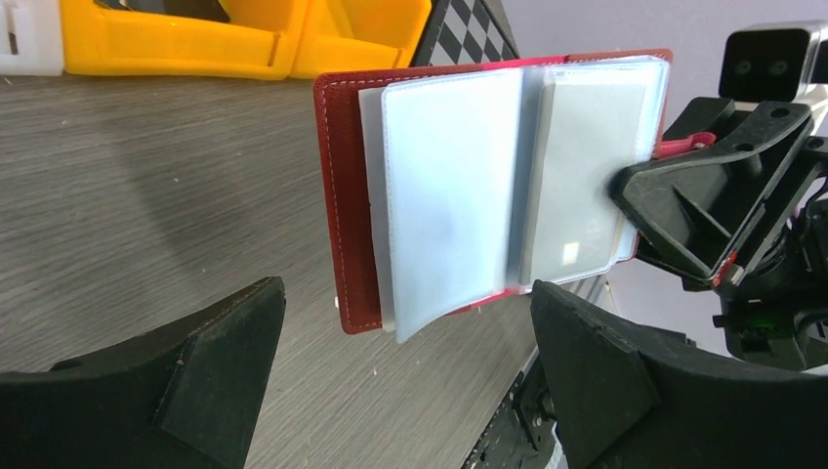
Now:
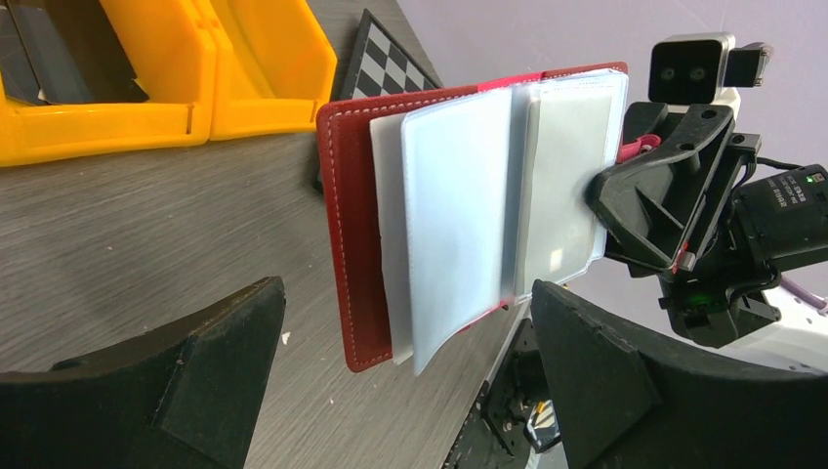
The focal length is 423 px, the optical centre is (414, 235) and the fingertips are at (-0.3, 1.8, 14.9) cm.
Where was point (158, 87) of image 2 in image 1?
[242, 9]
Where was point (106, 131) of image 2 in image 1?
[186, 50]
